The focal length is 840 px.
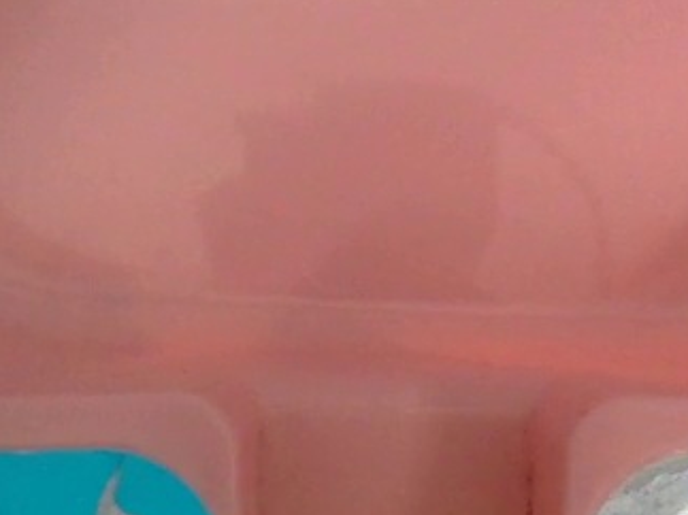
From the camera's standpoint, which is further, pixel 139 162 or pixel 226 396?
pixel 139 162

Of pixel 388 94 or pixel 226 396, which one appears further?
pixel 388 94

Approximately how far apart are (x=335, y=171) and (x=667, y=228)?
3.7 cm

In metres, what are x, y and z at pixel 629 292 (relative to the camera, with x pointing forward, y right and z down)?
(0.090, 0.031, 0.004)

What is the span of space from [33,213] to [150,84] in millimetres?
19

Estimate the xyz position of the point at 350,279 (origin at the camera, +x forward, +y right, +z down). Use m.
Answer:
(0.092, 0.001, 0.003)

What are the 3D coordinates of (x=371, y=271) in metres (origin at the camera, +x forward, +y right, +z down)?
(0.092, 0.003, 0.002)

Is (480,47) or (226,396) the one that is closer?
(226,396)

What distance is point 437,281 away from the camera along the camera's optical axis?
91 mm

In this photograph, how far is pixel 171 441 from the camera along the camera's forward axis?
59mm

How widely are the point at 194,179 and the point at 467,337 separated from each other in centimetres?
3.3

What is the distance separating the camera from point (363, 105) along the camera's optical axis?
0.090 meters

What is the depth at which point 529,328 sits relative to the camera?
0.289 ft

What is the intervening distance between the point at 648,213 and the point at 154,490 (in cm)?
20.6

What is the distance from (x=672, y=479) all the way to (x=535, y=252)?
0.601 feet

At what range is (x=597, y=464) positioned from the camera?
5.8 centimetres

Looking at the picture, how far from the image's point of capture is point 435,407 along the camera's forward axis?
6.2cm

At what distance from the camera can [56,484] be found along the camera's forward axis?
26.1 centimetres

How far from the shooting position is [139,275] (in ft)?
0.300

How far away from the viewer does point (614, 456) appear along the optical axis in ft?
0.192

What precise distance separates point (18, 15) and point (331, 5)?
0.032 metres
